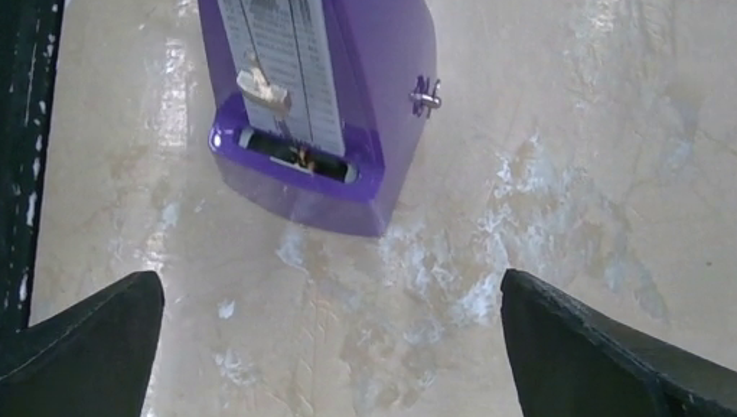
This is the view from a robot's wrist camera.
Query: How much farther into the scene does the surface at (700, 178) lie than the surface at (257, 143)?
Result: Looks like 7.2 centimetres.
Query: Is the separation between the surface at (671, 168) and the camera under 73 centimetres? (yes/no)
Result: Yes.
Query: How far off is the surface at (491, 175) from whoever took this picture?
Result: I'd say 34.1 centimetres.
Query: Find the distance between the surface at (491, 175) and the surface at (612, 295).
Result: About 8.8 centimetres apart.
